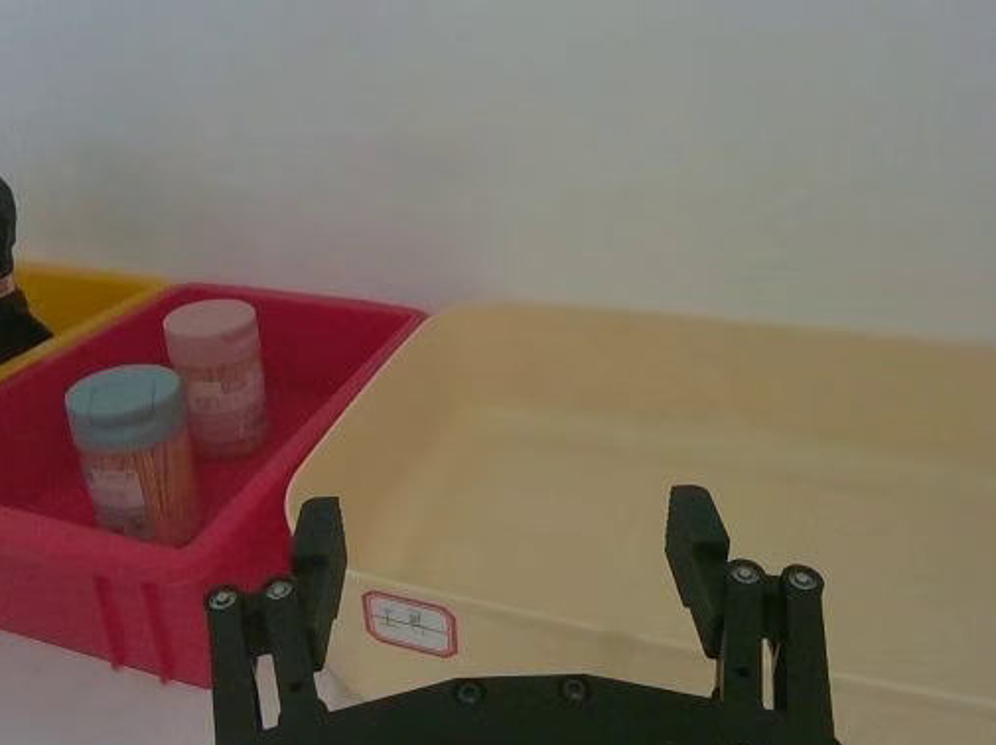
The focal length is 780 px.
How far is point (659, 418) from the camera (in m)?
0.46
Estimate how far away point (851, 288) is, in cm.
41.0
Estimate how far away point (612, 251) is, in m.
0.44
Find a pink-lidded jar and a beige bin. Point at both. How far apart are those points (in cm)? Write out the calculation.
Pink-lidded jar: at (210, 336), depth ≈ 40.7 cm
Beige bin: at (503, 464), depth ≈ 44.2 cm
Difference in the image plane ≈ 17.2 cm
Depth difference = 44.2 - 40.7 = 3.5 cm
Distance = √(difference in the image plane² + depth difference²) = √(17.2² + 3.5²) = 17.6 cm
